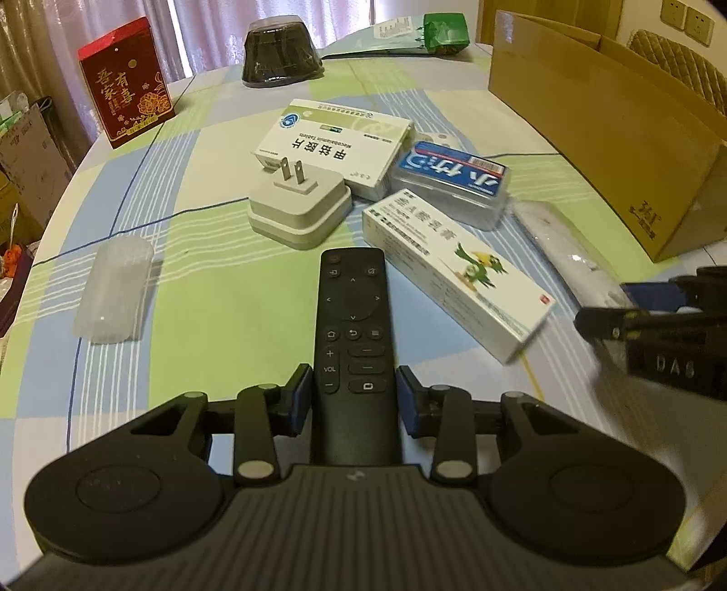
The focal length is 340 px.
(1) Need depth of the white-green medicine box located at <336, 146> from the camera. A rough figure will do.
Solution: 0.25 m
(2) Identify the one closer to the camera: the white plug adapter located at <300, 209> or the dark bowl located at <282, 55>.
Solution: the white plug adapter
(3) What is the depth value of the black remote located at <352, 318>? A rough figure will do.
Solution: 0.17 m
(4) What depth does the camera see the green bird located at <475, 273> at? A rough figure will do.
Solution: 0.18 m
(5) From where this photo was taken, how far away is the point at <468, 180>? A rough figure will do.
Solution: 0.22 m
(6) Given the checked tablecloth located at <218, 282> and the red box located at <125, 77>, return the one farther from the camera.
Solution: the red box
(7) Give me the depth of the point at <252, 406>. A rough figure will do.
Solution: 0.09 m
